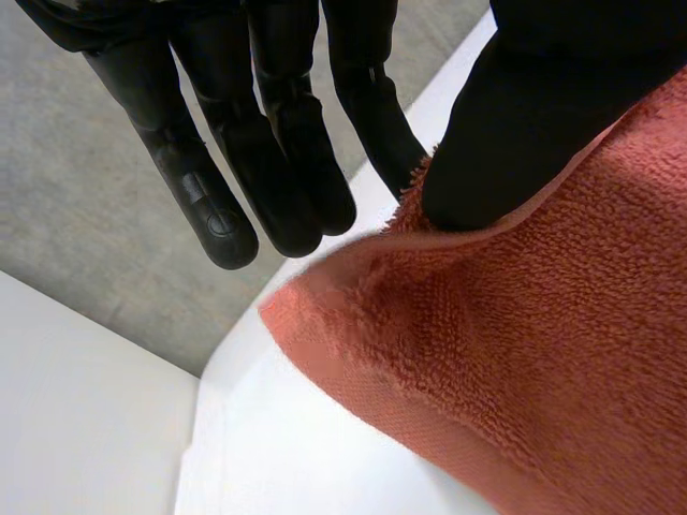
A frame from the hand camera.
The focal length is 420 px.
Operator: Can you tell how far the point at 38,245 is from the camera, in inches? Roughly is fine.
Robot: approx. 20 inches
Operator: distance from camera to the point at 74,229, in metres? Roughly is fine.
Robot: approx. 0.51 metres
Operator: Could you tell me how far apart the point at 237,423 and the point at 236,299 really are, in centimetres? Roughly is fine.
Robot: approx. 23 centimetres
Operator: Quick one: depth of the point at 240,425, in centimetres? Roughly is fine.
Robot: approx. 38 centimetres
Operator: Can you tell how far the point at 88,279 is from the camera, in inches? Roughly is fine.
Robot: approx. 21 inches
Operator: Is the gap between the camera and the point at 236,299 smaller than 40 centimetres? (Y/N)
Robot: N
